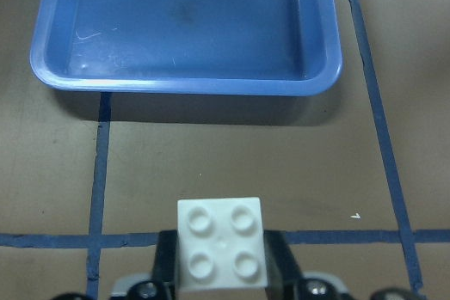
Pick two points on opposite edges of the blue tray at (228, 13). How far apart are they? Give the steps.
True size ≈ 26.2 cm
Opposite edges: (41, 0), (332, 0)
Size in the image = 332 - 41 = 291 px
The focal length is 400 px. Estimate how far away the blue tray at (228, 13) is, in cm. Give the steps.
Distance from the camera = focal length * true size / size in the image = 400 * 26.2 / 291 = 36.0 cm
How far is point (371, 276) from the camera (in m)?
0.294
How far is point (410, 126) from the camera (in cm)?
34.2
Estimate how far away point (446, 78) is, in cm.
36.0
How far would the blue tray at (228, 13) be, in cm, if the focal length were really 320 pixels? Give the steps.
Distance from the camera = focal length * true size / size in the image = 320 * 26.2 / 291 = 28.8 cm
